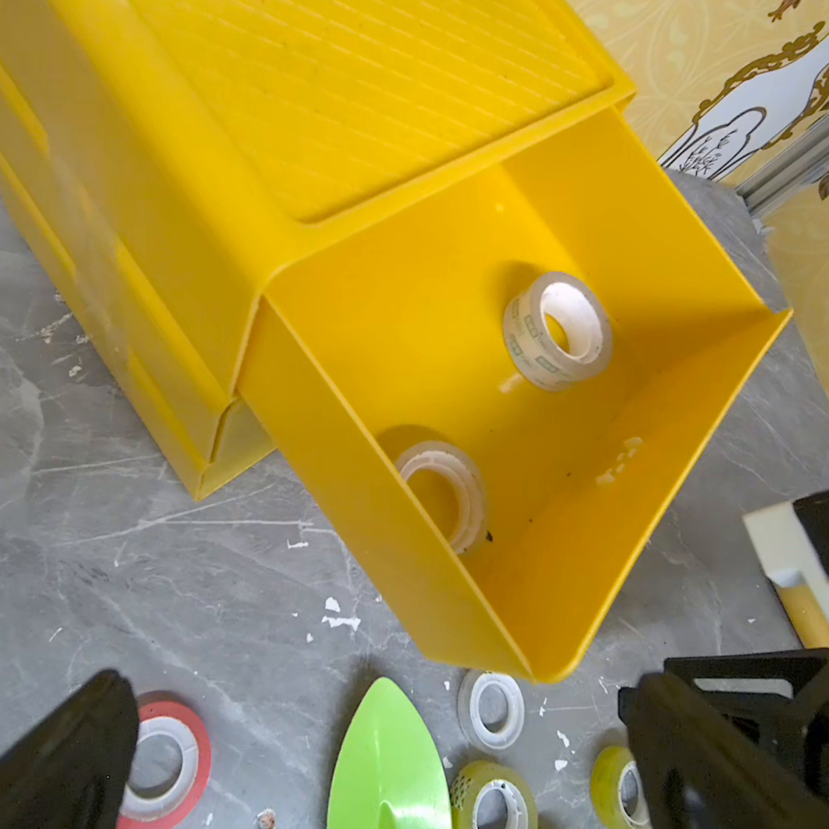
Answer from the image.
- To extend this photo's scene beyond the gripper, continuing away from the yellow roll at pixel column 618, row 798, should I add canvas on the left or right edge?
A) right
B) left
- B)
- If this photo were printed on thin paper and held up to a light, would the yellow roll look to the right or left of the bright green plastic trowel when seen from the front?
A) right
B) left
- A)
